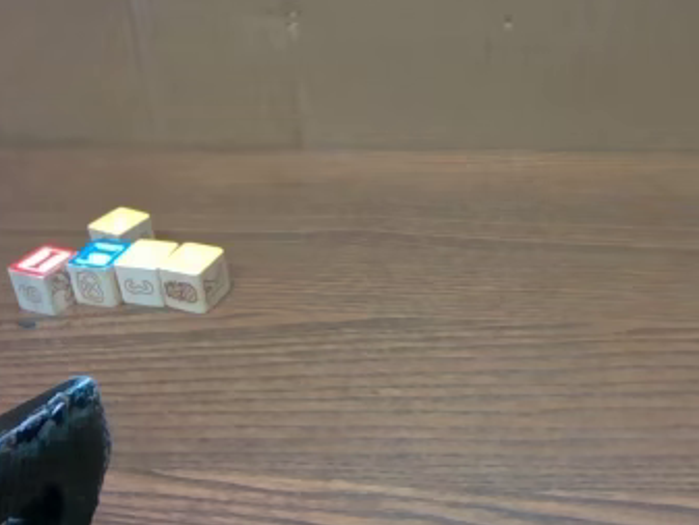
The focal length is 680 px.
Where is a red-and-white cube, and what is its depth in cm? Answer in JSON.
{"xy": [42, 277], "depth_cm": 41.0}
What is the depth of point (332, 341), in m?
0.392
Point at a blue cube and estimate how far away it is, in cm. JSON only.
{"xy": [98, 274], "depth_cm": 41.7}
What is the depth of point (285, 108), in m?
0.637
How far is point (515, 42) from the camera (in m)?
0.591
